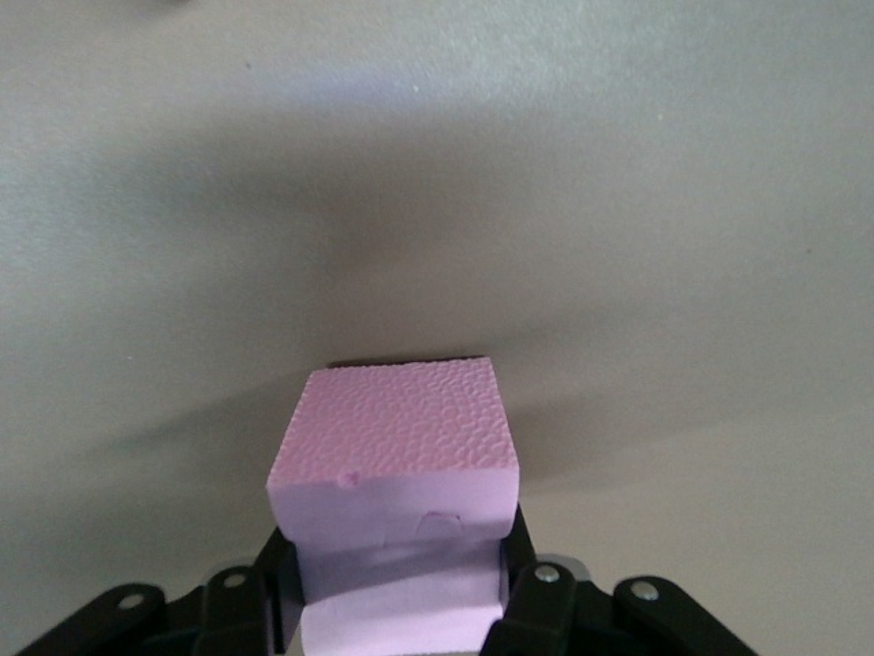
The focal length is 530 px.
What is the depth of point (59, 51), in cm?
14.0
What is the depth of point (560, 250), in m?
0.165
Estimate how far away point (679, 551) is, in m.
0.214
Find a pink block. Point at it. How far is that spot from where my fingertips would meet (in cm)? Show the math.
Where the fingertips would meet: pixel (405, 522), depth ≈ 16.4 cm
Pink block: pixel (396, 457), depth ≈ 12.5 cm
Ahead = object depth - fingertip depth = 12.5 - 16.4 = -3.9 cm
Right of the fingertips ≈ 0.0 cm
Down from the fingertips ≈ -3.0 cm
Straight-line distance = √(ahead² + right² + down²) = √((-3.9)² + 0.0² + (-3.0)²) = 4.9 cm
